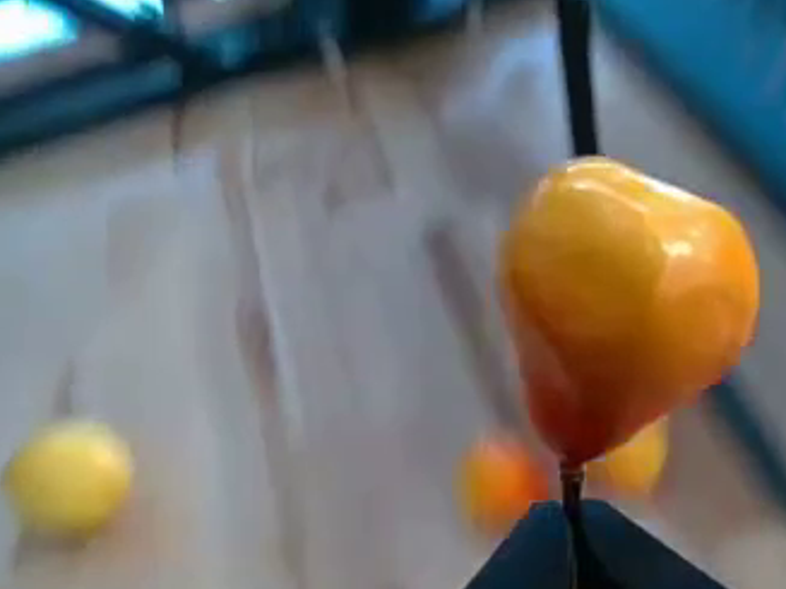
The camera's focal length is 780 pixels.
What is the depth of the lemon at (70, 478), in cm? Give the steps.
Physical span ~ 4.5 cm
Edges: (30, 438), (109, 518)
Span in pixels = sqrt((109 - 30)**2 + (518 - 438)**2) = 112 px
Depth = focal length * physical span / span in pixels = 780 * 4.5 / 112 = 31.3 cm
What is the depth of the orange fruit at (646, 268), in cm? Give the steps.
Physical span ~ 3.1 cm
Edges: (518, 350), (731, 214)
Span in pixels = sqrt((731 - 518)**2 + (350 - 214)**2) = 253 px
Depth = focal length * physical span / span in pixels = 780 * 3.1 / 253 = 9.6 cm
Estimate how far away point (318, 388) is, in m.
0.366
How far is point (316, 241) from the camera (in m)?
0.434
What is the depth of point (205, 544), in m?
0.320
